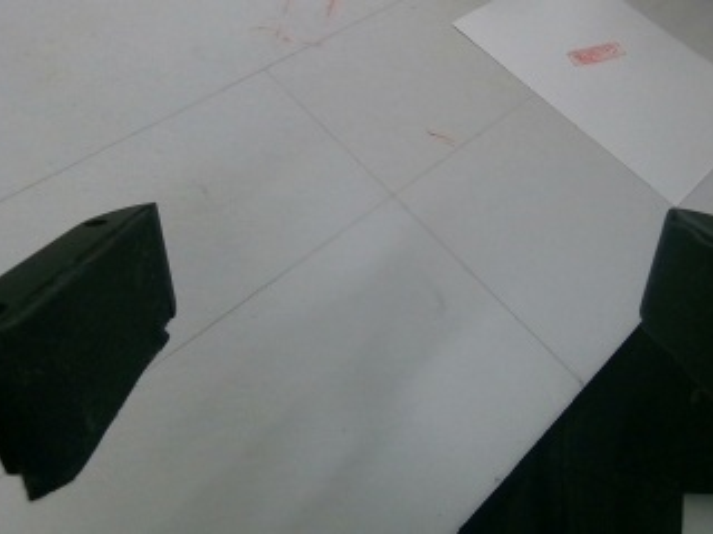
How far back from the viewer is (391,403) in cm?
17.0

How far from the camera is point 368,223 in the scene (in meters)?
0.201

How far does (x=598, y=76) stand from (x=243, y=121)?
7.37 inches

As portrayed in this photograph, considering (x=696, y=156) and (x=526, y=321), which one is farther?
(x=696, y=156)

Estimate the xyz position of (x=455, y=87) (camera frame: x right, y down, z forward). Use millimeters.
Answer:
(50, -90, 241)

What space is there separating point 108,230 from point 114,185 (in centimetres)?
13.8

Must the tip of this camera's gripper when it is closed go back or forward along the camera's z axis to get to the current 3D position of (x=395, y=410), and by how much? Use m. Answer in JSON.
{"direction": "forward", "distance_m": 0.062}

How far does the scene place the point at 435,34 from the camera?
25.7 cm

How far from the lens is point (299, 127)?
22.0 centimetres

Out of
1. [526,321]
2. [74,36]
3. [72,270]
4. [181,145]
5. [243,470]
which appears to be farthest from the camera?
[74,36]

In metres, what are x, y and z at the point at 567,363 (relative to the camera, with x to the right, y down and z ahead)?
(0.081, 0.037, 0.182)

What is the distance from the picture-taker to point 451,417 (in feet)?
0.558

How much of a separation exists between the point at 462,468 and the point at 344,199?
4.50 inches

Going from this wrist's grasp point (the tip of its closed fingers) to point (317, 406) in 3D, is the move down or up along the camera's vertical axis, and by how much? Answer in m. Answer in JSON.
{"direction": "down", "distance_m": 0.053}

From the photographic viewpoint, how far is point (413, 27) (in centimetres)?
25.7

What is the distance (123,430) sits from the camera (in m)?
0.159

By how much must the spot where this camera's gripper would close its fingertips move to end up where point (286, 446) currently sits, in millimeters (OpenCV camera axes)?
(-32, 64, 54)

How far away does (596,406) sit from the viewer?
182 millimetres

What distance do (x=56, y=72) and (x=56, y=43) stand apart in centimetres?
1.9

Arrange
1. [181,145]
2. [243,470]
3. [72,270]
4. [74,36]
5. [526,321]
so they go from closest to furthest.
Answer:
[72,270] < [243,470] < [526,321] < [181,145] < [74,36]

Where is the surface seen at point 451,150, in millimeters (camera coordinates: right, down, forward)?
(44, -54, 223)

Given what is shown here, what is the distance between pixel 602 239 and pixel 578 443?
0.293ft

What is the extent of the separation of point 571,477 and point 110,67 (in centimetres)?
25.9

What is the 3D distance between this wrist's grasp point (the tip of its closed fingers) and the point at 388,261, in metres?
0.087

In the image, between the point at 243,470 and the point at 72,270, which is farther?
the point at 243,470

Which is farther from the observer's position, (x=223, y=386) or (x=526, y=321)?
(x=526, y=321)

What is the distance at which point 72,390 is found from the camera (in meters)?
0.067
